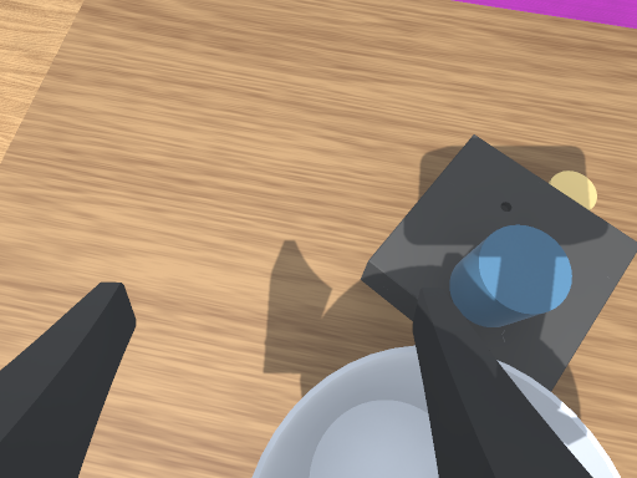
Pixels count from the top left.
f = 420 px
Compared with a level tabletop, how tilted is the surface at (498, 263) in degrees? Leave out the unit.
0
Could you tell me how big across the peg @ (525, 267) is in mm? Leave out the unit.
27
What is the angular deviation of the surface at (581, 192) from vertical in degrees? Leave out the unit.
90
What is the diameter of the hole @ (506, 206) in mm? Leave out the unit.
4
